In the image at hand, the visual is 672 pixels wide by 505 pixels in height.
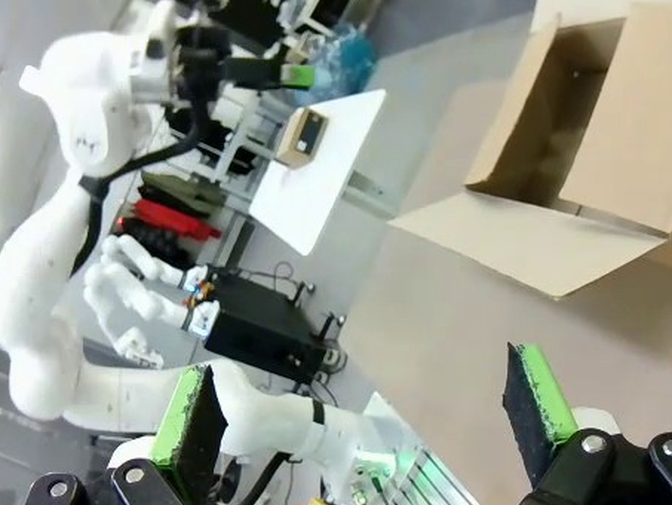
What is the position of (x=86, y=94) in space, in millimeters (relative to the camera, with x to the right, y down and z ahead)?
(-293, -184, 570)

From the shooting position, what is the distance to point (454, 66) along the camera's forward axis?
10.535ft

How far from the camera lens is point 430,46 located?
12.001 feet

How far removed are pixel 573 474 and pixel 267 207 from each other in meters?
2.416

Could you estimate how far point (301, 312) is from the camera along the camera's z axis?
3700 mm

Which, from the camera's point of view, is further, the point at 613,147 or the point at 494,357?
the point at 494,357

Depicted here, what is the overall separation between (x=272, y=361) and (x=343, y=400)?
0.452 metres

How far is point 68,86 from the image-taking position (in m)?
0.565

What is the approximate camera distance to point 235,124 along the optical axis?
232.07 inches

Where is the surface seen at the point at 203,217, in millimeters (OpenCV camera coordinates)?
(-1402, -368, 5618)

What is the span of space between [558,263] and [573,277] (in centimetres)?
3.2

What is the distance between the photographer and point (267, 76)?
0.597 meters

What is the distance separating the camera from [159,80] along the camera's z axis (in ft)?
1.900

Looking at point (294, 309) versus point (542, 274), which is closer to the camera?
point (542, 274)

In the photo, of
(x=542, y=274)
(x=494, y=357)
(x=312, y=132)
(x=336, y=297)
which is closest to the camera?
(x=542, y=274)

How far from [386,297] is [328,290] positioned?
2649 millimetres

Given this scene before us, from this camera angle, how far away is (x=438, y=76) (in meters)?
3.348

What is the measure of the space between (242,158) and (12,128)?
2.720 meters

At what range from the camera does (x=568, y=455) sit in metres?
0.092

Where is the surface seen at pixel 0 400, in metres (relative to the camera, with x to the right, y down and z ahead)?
(-2.728, 1.214, 3.705)

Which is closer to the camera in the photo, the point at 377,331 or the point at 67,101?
the point at 67,101

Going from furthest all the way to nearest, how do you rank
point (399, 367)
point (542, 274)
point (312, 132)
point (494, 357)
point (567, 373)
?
point (312, 132)
point (399, 367)
point (494, 357)
point (567, 373)
point (542, 274)

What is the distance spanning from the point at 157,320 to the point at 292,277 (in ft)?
5.061
